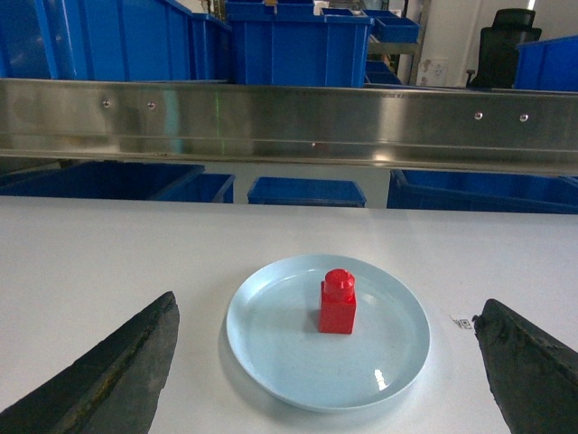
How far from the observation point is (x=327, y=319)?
0.33 meters

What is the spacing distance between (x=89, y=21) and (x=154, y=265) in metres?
0.33

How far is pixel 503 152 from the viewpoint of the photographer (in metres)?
0.46

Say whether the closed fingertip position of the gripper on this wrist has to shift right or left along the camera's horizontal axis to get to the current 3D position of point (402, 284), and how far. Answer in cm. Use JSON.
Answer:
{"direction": "right", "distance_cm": 9.8}

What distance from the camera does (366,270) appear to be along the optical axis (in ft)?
1.29

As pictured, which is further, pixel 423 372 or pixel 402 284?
pixel 402 284

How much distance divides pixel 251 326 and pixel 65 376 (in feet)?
0.91

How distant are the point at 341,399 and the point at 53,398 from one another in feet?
0.82

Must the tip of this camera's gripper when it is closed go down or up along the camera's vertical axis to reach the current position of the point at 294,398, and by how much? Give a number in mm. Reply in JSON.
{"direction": "down", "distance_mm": 111}

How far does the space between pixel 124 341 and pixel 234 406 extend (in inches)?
8.95

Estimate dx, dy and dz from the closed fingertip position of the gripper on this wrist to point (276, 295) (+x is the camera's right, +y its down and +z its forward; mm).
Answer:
(-29, 51, 274)

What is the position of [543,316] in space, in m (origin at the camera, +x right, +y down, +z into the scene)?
(0.249, 0.094, 0.363)

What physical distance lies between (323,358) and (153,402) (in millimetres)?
241

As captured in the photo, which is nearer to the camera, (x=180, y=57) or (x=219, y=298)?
(x=219, y=298)

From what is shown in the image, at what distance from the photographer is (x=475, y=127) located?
0.45m

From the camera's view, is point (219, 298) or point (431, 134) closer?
point (219, 298)

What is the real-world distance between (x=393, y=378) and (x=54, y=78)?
0.51 metres

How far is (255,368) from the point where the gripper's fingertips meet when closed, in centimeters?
22.3

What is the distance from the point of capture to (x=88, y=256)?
1.423 feet

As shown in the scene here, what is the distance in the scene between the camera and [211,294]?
14.89 inches

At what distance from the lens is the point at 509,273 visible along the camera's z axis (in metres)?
0.43

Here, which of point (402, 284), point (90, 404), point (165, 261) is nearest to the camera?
point (90, 404)

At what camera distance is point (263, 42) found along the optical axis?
87.9cm

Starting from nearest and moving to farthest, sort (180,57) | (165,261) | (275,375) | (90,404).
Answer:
(90,404)
(275,375)
(165,261)
(180,57)

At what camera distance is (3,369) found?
0.980ft

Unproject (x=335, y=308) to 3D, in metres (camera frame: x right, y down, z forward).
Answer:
(0.035, 0.075, 0.320)

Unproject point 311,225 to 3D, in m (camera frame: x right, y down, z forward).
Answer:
(0.021, 0.002, 0.508)
